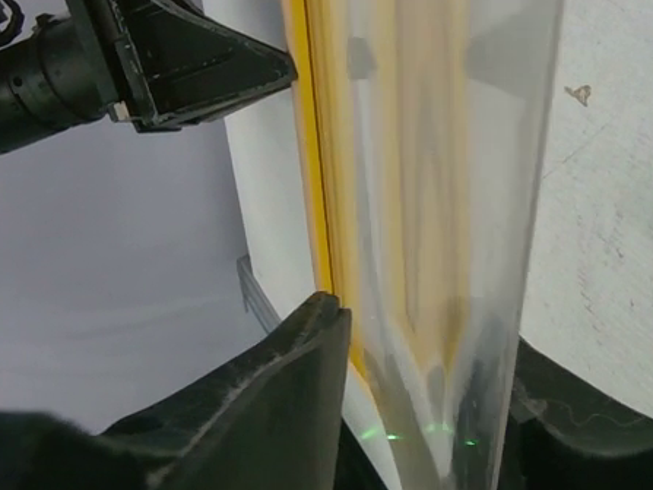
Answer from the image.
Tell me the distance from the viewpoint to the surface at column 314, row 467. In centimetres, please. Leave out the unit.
11.6
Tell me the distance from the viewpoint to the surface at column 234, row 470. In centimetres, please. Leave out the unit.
6.4
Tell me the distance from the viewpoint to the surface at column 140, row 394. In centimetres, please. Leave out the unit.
85.8
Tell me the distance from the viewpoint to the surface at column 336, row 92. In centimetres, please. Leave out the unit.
35.8
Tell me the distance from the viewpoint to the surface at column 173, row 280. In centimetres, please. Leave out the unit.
78.2
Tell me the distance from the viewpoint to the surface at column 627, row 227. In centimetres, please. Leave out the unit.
18.8
